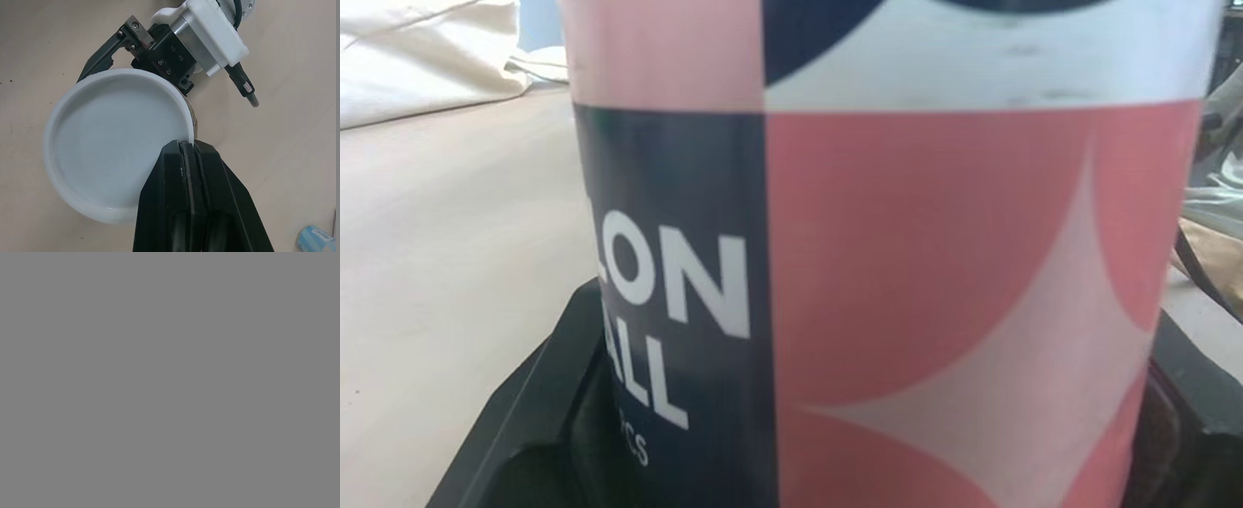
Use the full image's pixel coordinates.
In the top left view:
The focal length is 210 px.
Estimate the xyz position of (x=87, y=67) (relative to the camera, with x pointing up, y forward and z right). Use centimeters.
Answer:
(4.0, 13.7, -5.3)

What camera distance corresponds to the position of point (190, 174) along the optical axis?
0.219 feet

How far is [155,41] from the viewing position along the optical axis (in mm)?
146

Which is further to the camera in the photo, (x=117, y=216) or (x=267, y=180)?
(x=267, y=180)

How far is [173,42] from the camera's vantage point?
14.7cm

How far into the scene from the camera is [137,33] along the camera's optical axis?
140 mm

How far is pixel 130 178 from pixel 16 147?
15.2cm

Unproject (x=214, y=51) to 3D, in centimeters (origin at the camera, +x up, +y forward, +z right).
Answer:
(4.8, 13.0, 3.0)

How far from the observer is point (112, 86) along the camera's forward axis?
0.094 m

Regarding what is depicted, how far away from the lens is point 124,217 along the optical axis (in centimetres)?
9.7

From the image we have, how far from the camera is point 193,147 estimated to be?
0.085 m

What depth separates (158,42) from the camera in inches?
5.72

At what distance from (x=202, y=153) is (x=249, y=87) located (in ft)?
0.328

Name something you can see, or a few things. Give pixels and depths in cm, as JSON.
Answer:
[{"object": "white round lid", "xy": [115, 142], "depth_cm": 10.2}]

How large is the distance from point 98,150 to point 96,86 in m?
0.031

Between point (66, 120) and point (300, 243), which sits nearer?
point (66, 120)

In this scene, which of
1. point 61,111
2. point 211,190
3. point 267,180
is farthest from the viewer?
point 267,180
